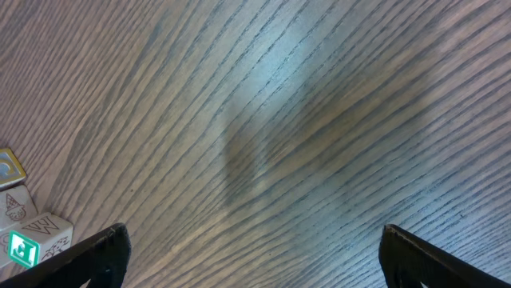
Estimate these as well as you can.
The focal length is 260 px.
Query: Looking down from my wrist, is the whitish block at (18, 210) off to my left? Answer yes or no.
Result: Yes.
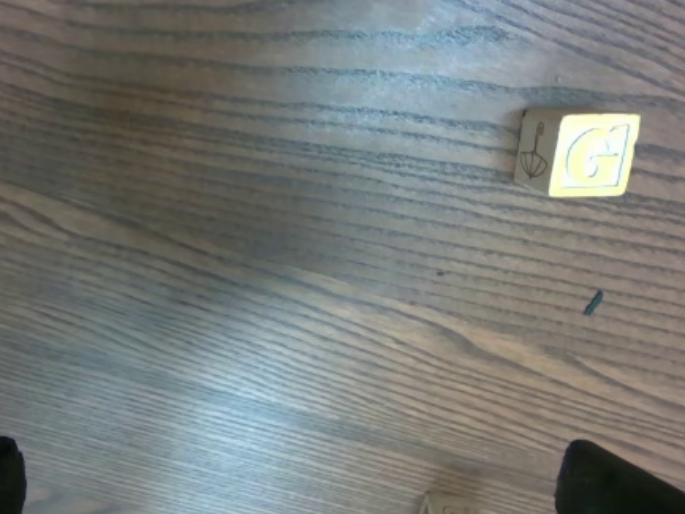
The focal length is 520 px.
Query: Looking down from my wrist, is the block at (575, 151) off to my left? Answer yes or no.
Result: No.
